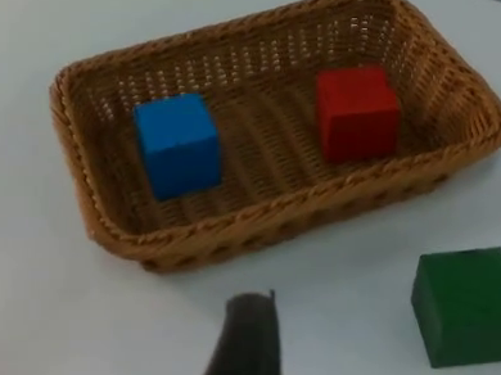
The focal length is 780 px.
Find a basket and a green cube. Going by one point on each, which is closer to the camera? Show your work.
Basket: pixel (79, 179), depth ≈ 50.3 cm
Green cube: pixel (469, 305), depth ≈ 44.3 cm
Compare the depths: 44.3 < 50.3
Closer to the camera: green cube
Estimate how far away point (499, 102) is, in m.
0.530
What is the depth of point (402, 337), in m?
0.487
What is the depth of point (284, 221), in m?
0.482
